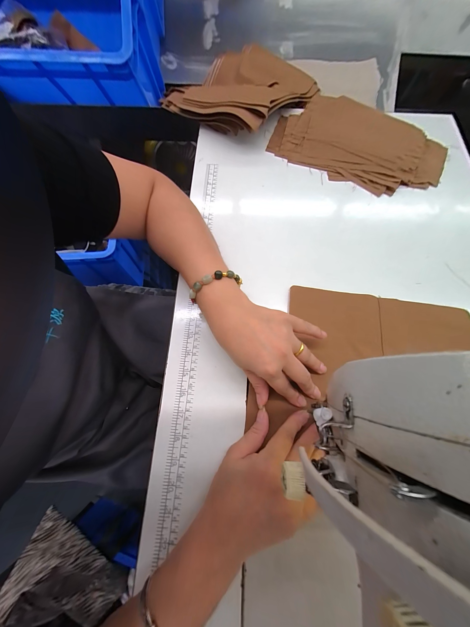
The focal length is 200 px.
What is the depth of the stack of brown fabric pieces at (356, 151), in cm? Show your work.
Edge pixels: (280, 117), (438, 183)
Real size ≈ 33.1 cm
Size in pixels = sqrt((438 - 280)^2 + (183 - 117)^2) = 171 px
Distance = focal length * real size / size in pixels = 200 * 33.1 / 171 = 38.7 cm
